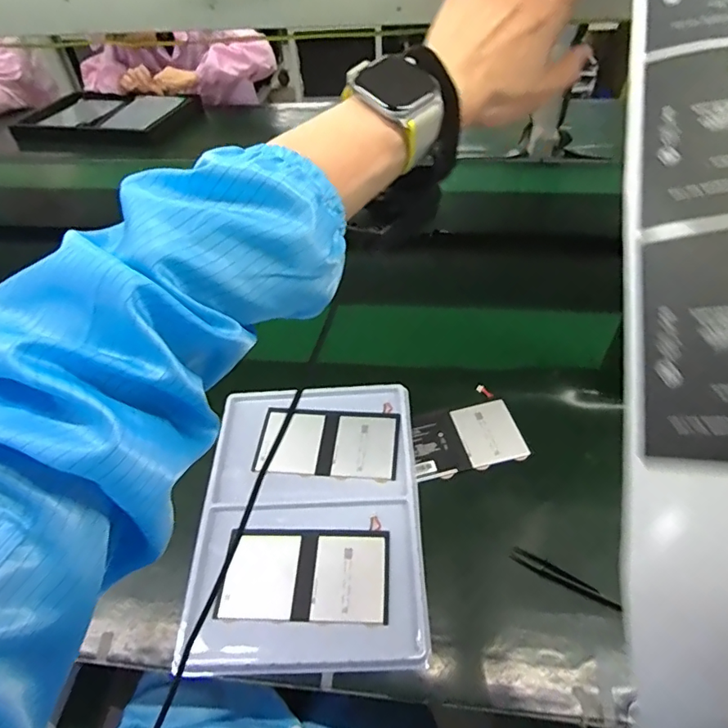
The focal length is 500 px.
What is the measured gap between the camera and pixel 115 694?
657mm

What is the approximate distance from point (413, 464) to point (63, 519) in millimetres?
441

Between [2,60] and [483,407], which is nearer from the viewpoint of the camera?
[483,407]

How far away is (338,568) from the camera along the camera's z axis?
0.520 m

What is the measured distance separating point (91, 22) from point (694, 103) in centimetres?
48.4

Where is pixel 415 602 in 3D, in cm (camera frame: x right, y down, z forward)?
(5.1, 23.8, 49.5)

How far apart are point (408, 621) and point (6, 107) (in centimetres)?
184.8

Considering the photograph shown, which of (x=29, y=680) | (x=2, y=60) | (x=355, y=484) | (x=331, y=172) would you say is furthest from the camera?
(x=2, y=60)

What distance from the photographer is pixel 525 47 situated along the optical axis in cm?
32.8

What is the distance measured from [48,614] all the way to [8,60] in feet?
6.152

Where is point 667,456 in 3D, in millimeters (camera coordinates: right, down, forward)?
(98, 30, 161)

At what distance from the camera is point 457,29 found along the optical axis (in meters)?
0.316

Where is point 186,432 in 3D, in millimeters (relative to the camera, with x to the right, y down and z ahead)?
(-91, 35, 254)

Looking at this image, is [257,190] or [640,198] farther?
[257,190]

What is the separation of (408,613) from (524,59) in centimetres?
48.0

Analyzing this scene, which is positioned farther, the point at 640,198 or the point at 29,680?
the point at 29,680

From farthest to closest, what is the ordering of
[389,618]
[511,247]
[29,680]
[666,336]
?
[511,247]
[389,618]
[29,680]
[666,336]

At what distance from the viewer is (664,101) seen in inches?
7.49

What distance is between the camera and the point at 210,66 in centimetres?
136.3

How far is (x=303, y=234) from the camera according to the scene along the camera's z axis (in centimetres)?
24.4

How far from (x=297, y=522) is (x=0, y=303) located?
1.287ft

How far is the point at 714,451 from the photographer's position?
151 millimetres

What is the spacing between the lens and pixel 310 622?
0.488 m
